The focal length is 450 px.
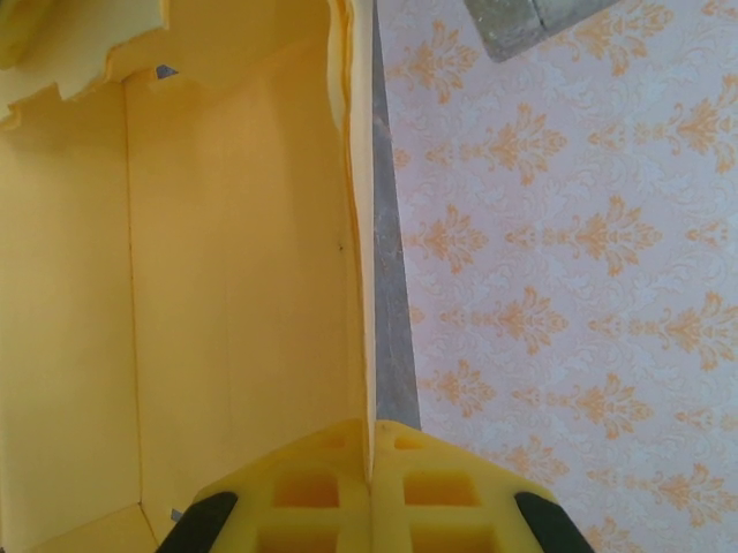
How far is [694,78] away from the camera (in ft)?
0.940

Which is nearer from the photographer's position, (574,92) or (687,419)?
(574,92)

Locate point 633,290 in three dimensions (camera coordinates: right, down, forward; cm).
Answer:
(19.6, 1.4, 33.8)

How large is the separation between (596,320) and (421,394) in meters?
0.177

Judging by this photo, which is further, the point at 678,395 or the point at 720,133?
the point at 678,395

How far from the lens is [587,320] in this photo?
1.177 feet

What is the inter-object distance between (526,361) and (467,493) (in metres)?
0.345

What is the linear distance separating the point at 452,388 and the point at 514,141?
0.231m

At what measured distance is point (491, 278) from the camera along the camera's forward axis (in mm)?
384

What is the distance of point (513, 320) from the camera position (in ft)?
1.264

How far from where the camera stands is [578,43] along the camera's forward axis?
30.9cm

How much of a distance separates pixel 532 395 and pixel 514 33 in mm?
294

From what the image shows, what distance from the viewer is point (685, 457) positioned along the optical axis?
1.163ft

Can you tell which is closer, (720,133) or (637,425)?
(720,133)

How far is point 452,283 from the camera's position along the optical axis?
0.400m

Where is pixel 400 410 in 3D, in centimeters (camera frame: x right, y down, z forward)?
(2.3, 11.8, 38.5)

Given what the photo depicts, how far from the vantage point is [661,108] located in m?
0.299
